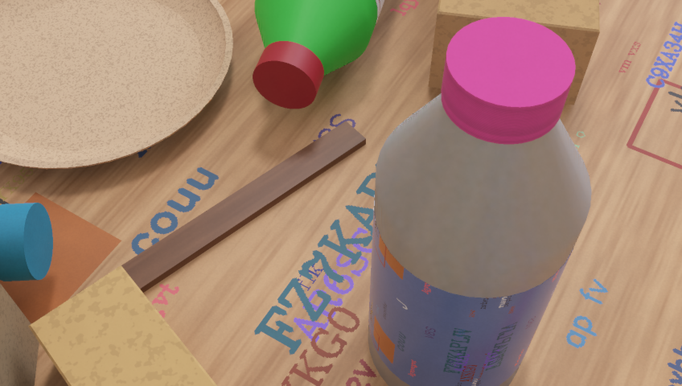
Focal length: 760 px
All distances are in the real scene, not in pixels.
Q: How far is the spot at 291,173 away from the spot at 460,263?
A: About 15.8 centimeters
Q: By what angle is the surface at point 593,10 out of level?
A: About 3 degrees
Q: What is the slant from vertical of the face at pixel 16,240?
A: About 59 degrees
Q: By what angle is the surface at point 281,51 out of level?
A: About 8 degrees
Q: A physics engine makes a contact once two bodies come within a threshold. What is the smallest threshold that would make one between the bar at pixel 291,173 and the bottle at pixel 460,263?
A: About 6.4 centimeters
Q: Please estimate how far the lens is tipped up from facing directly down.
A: About 36 degrees
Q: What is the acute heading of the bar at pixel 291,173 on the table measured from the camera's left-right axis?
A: About 40 degrees
